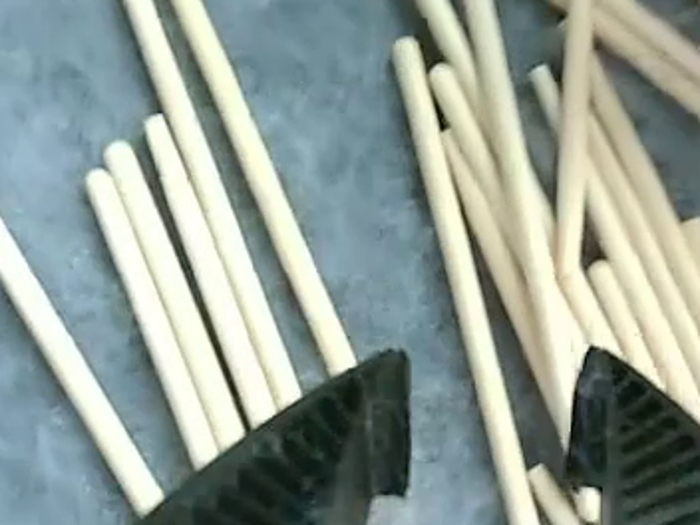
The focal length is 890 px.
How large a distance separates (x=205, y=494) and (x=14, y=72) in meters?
0.13

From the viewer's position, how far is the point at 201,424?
0.606 ft

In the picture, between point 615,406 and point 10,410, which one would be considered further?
point 10,410

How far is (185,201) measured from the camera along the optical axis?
19.0cm

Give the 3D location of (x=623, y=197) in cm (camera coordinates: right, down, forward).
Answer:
(5.8, -1.4, 18.4)

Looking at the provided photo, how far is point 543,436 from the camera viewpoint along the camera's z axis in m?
0.18

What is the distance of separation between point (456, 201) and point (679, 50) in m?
0.06

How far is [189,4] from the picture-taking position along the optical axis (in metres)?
0.19

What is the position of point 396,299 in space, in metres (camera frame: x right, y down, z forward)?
(0.010, 0.008, 0.189)

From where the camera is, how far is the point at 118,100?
198 mm

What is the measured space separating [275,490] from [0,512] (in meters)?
0.11

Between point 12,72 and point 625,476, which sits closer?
point 625,476

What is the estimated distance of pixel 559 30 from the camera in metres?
0.19

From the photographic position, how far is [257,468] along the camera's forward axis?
0.10 meters

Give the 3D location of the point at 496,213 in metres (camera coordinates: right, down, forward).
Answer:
(0.030, -0.010, 0.185)

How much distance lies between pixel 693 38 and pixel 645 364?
0.07 meters

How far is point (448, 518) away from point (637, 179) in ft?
0.26

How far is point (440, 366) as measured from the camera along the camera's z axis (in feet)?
0.61

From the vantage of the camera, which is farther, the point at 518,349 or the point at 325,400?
the point at 518,349

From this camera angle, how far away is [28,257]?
19.5cm

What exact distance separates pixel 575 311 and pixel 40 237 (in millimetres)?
111
